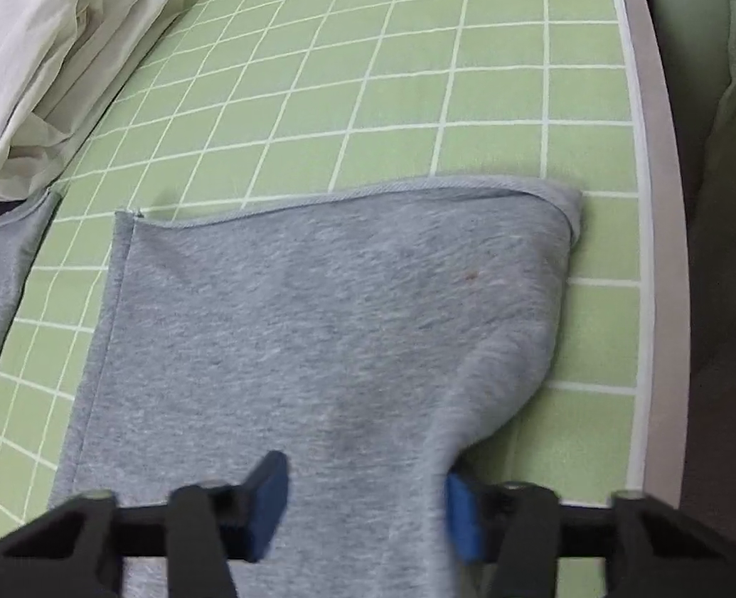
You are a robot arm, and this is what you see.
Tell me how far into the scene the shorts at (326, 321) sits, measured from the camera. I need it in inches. 8 inches
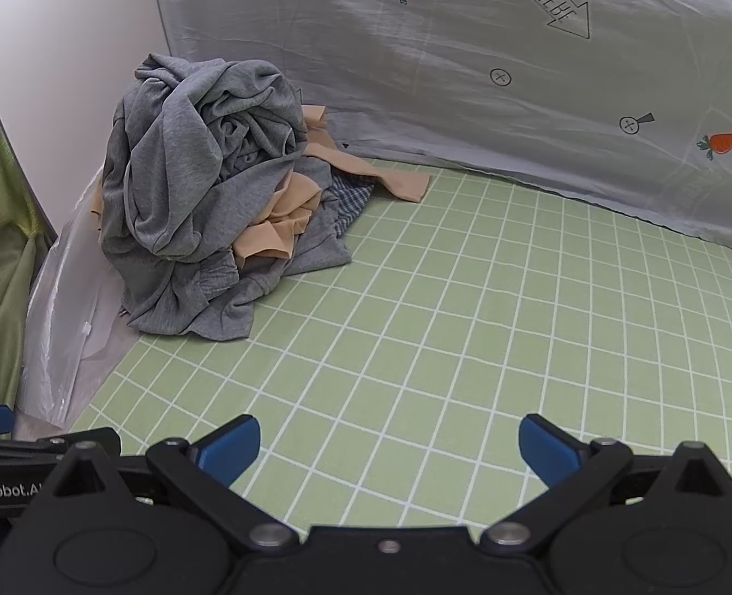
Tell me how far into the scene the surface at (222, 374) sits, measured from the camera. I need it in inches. 14 inches
